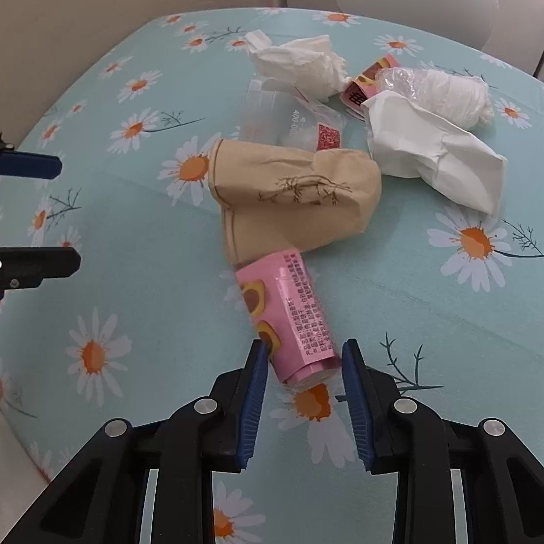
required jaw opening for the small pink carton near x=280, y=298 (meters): 0.03
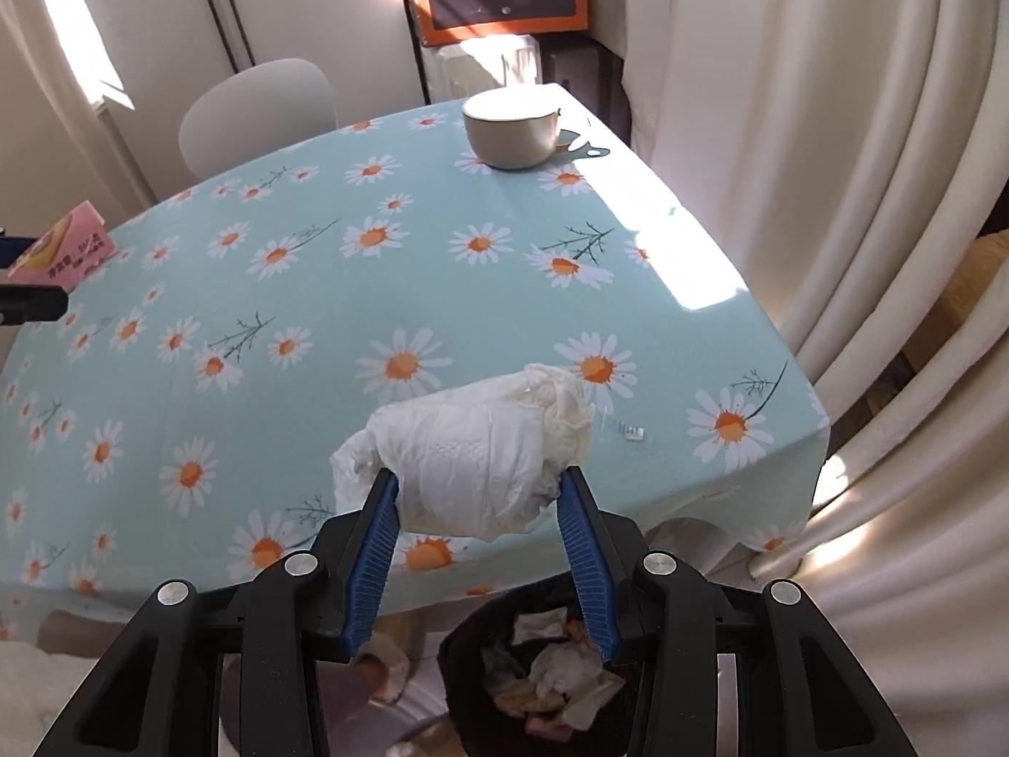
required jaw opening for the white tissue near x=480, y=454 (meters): 0.04
